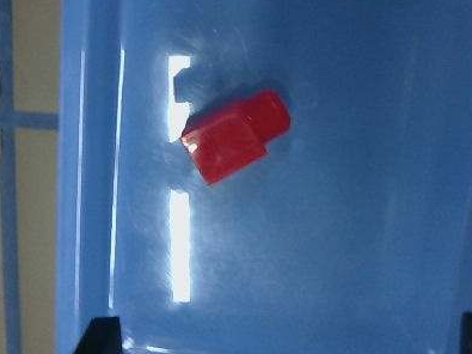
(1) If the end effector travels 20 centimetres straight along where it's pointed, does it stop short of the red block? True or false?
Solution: false
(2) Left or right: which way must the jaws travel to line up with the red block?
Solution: left
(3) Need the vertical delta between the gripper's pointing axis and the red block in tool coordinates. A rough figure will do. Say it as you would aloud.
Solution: up: four centimetres
